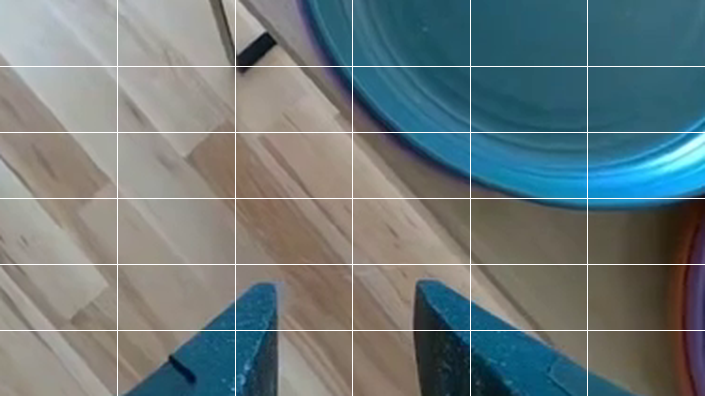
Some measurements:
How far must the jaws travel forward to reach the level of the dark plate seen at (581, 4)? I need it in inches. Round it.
5 inches
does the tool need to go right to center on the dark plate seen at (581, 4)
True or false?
True
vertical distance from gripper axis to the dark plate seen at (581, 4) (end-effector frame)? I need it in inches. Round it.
2 inches up
